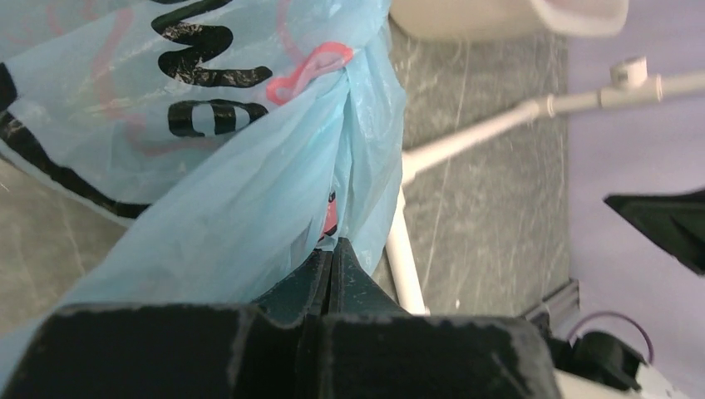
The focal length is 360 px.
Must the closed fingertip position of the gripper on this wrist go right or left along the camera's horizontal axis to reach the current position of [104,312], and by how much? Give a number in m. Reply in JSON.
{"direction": "left", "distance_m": 0.017}

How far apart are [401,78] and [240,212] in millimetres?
319

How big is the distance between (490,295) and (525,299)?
12.5cm

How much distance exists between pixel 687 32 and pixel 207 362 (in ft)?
2.955

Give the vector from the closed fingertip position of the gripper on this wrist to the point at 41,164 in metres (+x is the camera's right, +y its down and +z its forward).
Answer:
(-0.150, -0.036, 0.029)

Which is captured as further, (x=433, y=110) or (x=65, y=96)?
(x=433, y=110)

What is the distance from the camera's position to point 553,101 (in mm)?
537

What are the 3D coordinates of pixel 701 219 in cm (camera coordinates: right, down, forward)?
(31.0, 1.5, 31.5)

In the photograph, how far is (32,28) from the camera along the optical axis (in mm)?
187

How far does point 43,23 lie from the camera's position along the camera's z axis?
0.623ft

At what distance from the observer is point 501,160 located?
1.790 feet

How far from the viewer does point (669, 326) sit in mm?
678

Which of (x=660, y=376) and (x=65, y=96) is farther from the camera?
(x=660, y=376)

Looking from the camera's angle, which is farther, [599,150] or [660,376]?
[599,150]

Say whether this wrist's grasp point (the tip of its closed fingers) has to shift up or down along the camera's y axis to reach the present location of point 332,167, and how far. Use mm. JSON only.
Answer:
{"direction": "up", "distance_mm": 30}

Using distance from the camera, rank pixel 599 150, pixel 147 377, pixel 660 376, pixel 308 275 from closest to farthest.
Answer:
pixel 147 377 → pixel 308 275 → pixel 660 376 → pixel 599 150

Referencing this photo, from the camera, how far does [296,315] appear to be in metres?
0.071

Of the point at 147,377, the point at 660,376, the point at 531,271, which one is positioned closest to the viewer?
the point at 147,377

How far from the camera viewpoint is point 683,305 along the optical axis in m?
0.660

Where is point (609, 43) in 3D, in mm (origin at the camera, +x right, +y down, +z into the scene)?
(513, -314, 704)

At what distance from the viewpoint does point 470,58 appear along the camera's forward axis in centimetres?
48.2

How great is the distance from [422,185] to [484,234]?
160mm

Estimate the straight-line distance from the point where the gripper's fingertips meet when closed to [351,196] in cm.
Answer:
2.1

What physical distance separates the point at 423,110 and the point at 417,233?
14.2 cm

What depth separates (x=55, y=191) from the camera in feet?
0.650

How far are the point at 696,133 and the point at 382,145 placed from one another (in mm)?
770

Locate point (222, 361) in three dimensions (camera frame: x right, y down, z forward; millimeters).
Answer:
(-11, 14, 31)
